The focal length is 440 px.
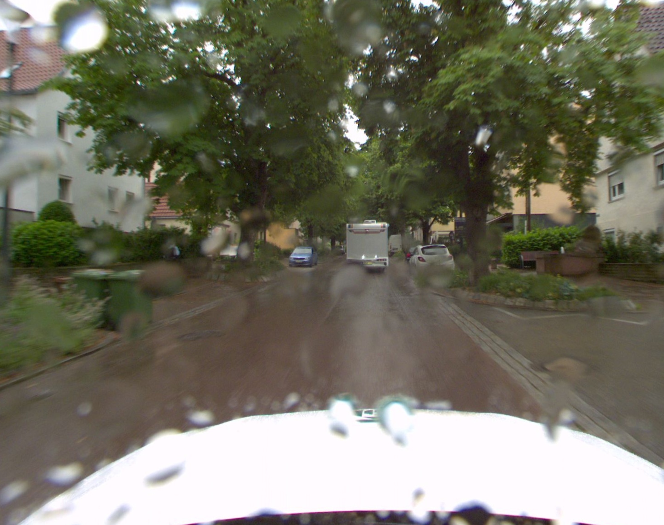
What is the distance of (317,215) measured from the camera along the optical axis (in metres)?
37.9

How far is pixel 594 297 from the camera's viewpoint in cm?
957

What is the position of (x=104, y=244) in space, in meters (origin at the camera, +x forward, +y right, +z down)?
(16.91, -8.20, -0.68)

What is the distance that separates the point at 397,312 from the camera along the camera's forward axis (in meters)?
9.79

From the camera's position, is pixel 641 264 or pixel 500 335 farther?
pixel 641 264

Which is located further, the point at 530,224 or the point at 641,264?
the point at 530,224

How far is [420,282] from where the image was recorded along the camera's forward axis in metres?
16.9

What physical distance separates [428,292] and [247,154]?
8.63 m

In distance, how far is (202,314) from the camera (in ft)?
34.4

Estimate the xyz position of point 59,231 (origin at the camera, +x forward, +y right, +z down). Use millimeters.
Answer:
(14721, -8497, -992)

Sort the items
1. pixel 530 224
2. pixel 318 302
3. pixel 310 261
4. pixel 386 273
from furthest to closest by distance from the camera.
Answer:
pixel 310 261, pixel 530 224, pixel 386 273, pixel 318 302

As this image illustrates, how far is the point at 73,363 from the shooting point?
6616 millimetres

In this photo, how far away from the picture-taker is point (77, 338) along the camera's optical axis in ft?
22.8

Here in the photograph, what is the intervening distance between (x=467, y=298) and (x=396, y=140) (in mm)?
4807

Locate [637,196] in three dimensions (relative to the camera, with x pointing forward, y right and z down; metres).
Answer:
(17.32, 12.77, -2.72)

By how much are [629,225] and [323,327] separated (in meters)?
16.5

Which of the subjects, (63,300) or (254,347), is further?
(63,300)

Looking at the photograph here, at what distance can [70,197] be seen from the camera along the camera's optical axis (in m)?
20.1

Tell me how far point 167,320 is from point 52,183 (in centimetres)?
1292

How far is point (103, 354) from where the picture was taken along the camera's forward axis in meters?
6.75

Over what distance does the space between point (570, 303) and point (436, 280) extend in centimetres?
561

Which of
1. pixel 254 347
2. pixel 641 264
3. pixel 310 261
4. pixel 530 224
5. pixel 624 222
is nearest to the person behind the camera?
pixel 254 347

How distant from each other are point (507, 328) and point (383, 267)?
1557cm
